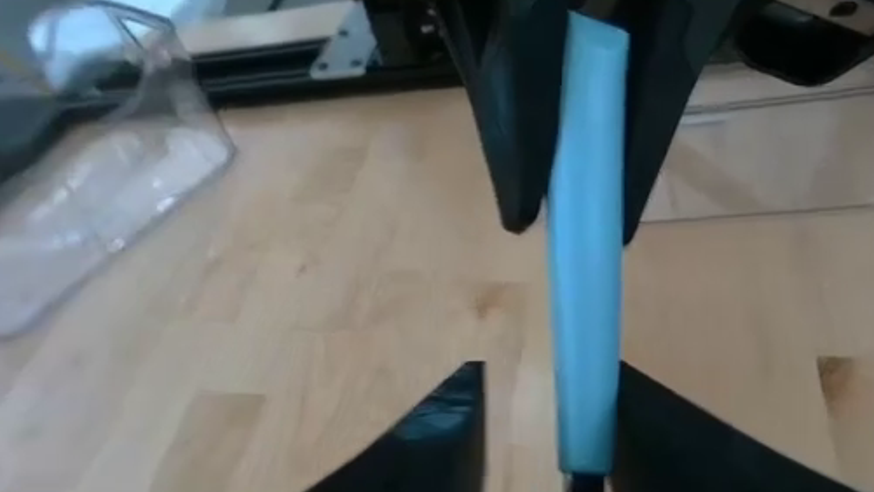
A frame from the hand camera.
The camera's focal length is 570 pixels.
**Is there a light blue handle in this image?**
Yep

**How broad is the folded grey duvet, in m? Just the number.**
Not in view

